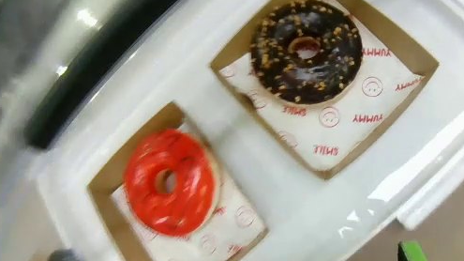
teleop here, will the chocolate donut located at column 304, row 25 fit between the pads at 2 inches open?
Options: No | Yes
No
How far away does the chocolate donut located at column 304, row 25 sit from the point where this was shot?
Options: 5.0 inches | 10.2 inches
10.2 inches
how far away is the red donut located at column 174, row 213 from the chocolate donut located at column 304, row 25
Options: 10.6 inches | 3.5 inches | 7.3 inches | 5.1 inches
7.3 inches
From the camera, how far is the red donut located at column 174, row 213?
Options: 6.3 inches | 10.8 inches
10.8 inches
